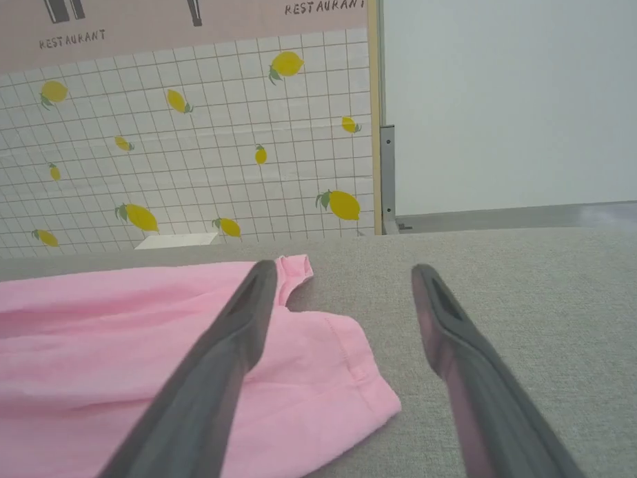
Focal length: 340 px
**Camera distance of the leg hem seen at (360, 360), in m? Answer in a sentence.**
The leg hem seen at (360, 360) has a depth from the camera of 0.237 metres.

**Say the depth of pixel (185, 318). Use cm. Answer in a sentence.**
Seen from the camera, pixel (185, 318) lies at a depth of 26.9 centimetres.

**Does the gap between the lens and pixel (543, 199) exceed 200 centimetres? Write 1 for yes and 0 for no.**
0

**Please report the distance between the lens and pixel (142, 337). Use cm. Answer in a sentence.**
Pixel (142, 337) sits 25.3 centimetres from the camera.

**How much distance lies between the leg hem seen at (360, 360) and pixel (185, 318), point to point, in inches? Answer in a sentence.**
Between the leg hem seen at (360, 360) and pixel (185, 318), the distance is 5.5 inches.

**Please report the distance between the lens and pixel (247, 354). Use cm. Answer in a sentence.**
Relative to the camera, pixel (247, 354) sits at a depth of 8.3 centimetres.

